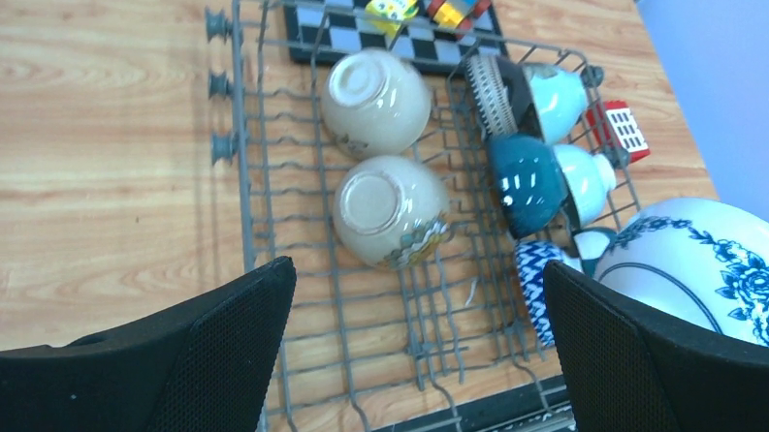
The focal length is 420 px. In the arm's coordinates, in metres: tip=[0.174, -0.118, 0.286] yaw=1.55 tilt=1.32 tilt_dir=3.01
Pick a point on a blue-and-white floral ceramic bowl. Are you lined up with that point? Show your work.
Blue-and-white floral ceramic bowl: at (697, 260)
Where the gripper would land if lowered straight down: (300, 348)
Error right in the picture ~ 0.132 m
Error up in the picture ~ 0.017 m
Picture right, in the arm's axes = (cos(yaw), sin(yaw)) = (cos(1.55), sin(1.55)) = (0.021, 1.000)
Picture up, in the arm's axes = (-sin(yaw), cos(yaw)) = (-1.000, 0.021)
Move = error right * picture right + error up * picture up = 0.132 * (0.021, 1.000) + 0.017 * (-1.000, 0.021) = (-0.014, 0.132) m
New position = tip + move = (0.174, -0.118) + (-0.014, 0.132) = (0.160, 0.014) m
Length of the move = sqrt((-0.014)**2 + 0.132**2) = 0.133 m
Lined up (within 0.02 m)? 0.133 >= 0.02, so no
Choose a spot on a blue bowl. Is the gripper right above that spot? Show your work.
Blue bowl: at (529, 181)
Where the gripper would land if lowered straight down: (300, 348)
Error right in the picture ~ 0.190 m
Error up in the picture ~ 0.164 m
Picture right, in the arm's axes = (cos(yaw), sin(yaw)) = (cos(1.55), sin(1.55)) = (0.021, 1.000)
Picture up, in the arm's axes = (-sin(yaw), cos(yaw)) = (-1.000, 0.021)
Move = error right * picture right + error up * picture up = 0.190 * (0.021, 1.000) + 0.164 * (-1.000, 0.021) = (-0.160, 0.193) m
New position = tip + move = (0.174, -0.118) + (-0.160, 0.193) = (0.014, 0.075) m
Length of the move = sqrt((-0.160)**2 + 0.193**2) = 0.251 m
Lined up (within 0.02 m)? 0.251 >= 0.02, so no
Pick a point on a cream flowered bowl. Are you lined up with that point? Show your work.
Cream flowered bowl: at (389, 211)
Where the gripper would land if lowered straight down: (300, 348)
Error right in the picture ~ 0.046 m
Error up in the picture ~ 0.106 m
Picture right, in the arm's axes = (cos(yaw), sin(yaw)) = (cos(1.55), sin(1.55)) = (0.021, 1.000)
Picture up, in the arm's axes = (-sin(yaw), cos(yaw)) = (-1.000, 0.021)
Move = error right * picture right + error up * picture up = 0.046 * (0.021, 1.000) + 0.106 * (-1.000, 0.021) = (-0.105, 0.048) m
New position = tip + move = (0.174, -0.118) + (-0.105, 0.048) = (0.069, -0.070) m
Length of the move = sqrt((-0.105)**2 + 0.048**2) = 0.115 m
Lined up (within 0.02 m)? 0.115 >= 0.02, so no
